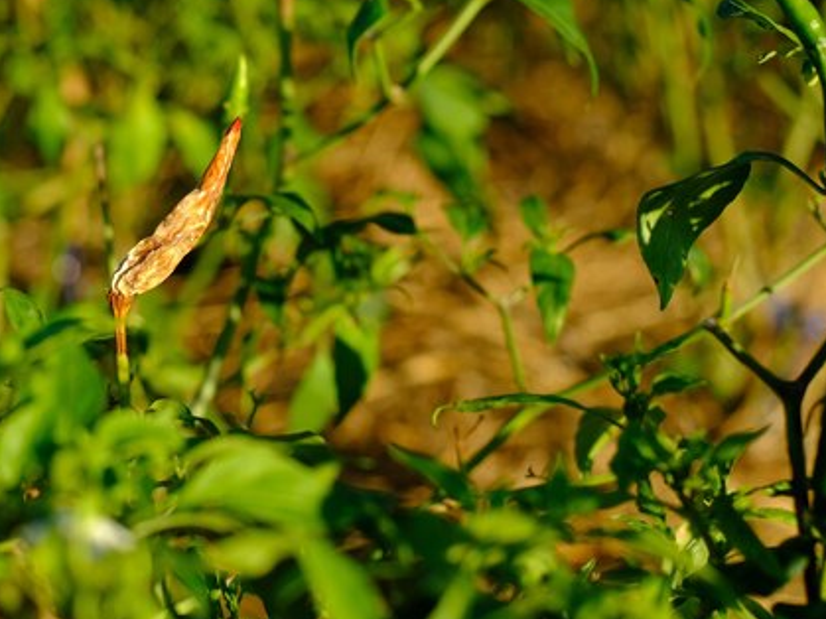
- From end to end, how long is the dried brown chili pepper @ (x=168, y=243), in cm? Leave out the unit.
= 6.5
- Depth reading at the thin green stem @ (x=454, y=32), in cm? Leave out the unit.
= 75.7
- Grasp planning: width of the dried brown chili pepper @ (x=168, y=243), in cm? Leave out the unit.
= 0.9
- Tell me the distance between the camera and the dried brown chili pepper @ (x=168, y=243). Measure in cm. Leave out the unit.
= 56.7
